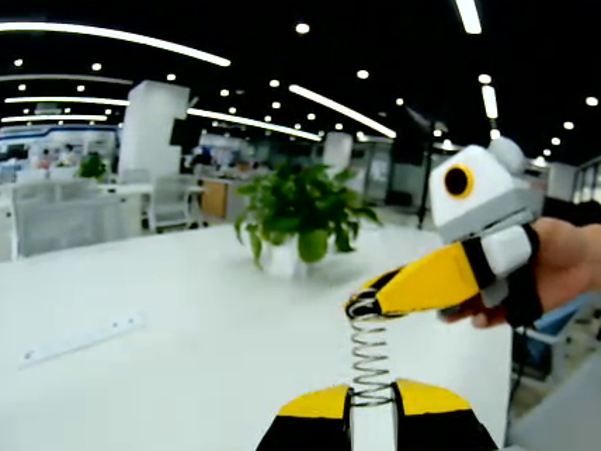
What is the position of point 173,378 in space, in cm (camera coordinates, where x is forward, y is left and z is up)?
(34.9, 18.8, -20.2)

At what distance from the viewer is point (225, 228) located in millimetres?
1313

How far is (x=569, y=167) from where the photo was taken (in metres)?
4.286

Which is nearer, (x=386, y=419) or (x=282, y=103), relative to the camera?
(x=386, y=419)

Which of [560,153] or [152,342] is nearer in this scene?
[152,342]

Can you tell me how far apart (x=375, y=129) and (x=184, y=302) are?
5.617m

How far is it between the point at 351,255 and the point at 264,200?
0.435 metres

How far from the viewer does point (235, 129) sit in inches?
246.49

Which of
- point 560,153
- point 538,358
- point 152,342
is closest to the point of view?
point 152,342

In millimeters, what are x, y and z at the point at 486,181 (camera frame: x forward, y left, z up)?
(180, -130, 33)

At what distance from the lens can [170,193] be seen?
299.7 cm

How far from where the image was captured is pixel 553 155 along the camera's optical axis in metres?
4.348

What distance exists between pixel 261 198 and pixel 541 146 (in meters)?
6.328

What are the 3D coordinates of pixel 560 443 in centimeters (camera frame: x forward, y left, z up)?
(14.8, -24.7, -22.2)

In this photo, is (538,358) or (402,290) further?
(538,358)

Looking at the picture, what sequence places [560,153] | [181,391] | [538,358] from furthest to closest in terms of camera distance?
1. [560,153]
2. [538,358]
3. [181,391]

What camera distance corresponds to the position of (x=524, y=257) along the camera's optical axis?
0.419 ft

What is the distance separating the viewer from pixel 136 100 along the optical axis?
467.6 cm

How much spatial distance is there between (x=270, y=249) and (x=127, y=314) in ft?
1.334

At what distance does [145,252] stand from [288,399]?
2.397ft

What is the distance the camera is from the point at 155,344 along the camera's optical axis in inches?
16.52

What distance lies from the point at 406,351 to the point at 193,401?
353 mm

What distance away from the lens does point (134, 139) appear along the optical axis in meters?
4.666
